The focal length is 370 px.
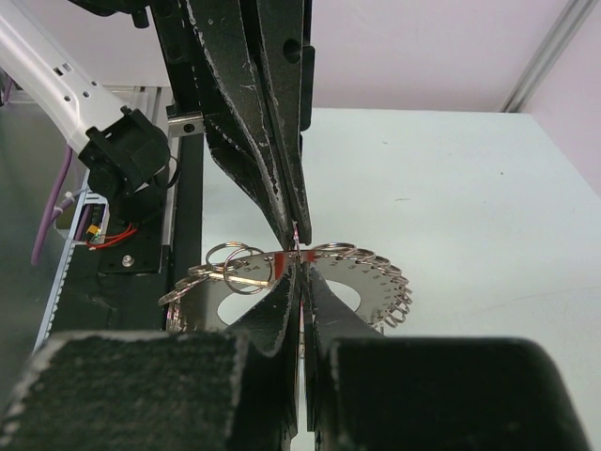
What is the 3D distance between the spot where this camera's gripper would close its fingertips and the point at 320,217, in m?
0.416

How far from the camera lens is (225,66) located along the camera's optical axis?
6.14 inches

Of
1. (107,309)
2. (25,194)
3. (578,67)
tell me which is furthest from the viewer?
(578,67)

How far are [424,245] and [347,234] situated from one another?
4.64 inches

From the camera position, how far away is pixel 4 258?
0.447 metres

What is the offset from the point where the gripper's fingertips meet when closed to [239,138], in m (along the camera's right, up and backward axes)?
(-0.032, 0.062, -0.036)

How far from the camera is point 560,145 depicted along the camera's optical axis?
753mm

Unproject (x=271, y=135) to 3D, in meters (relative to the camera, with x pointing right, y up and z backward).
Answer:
(-0.015, 0.042, -0.169)

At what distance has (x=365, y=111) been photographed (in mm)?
743

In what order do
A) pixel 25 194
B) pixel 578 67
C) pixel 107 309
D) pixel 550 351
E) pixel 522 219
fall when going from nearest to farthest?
1. pixel 107 309
2. pixel 550 351
3. pixel 25 194
4. pixel 522 219
5. pixel 578 67

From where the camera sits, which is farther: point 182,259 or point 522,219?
point 522,219

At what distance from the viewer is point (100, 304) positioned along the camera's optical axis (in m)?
0.422

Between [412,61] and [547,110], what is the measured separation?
0.313 metres

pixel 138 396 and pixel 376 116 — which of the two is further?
pixel 376 116

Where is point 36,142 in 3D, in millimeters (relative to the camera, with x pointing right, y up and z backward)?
(-423, 134, -571)

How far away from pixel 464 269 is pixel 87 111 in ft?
1.705

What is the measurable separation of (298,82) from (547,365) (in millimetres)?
160

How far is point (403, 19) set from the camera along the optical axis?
684mm

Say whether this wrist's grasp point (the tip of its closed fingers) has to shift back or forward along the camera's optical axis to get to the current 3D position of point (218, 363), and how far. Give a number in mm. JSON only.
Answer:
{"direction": "back", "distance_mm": 116}

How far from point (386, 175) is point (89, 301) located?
1.575 ft

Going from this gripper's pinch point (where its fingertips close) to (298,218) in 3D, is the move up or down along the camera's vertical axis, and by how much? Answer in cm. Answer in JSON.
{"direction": "up", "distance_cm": 2.1}

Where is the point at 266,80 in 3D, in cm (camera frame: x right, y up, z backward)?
(-1.7, 6.7, -16.6)

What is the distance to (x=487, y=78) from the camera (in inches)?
31.01

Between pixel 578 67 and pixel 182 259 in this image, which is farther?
pixel 578 67

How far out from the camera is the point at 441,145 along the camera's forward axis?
707 millimetres

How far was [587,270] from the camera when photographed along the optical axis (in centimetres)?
55.3

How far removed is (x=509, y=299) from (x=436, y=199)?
193 mm
